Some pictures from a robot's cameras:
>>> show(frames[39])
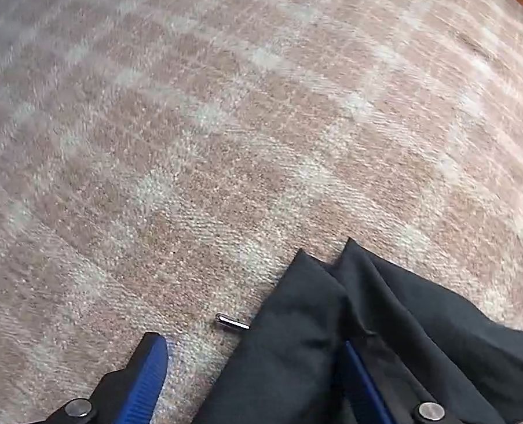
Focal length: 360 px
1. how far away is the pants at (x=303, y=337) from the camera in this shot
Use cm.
12.6 cm.
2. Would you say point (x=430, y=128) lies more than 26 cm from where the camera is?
No.
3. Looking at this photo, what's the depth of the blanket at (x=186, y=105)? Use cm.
14.4 cm.
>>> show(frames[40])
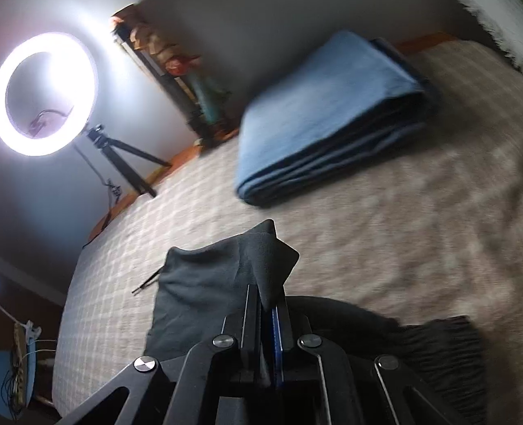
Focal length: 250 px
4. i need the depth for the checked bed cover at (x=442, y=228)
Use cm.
17.2 cm.
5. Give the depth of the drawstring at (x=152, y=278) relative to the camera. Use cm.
35.2 cm.
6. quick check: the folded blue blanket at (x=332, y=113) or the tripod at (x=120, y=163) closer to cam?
The folded blue blanket.
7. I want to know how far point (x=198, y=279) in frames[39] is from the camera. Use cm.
12.6 cm.
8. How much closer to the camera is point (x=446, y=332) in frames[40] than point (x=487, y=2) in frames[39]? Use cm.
5.7 cm.
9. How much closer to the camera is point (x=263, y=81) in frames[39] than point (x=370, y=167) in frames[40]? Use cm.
10.2 cm.
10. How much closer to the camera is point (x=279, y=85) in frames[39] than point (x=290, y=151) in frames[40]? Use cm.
13.2 cm.
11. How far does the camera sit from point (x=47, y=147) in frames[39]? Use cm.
14.0 cm.
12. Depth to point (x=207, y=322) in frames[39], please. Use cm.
12.3 cm.
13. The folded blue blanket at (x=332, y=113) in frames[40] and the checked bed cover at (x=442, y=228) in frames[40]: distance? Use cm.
17.7 cm.
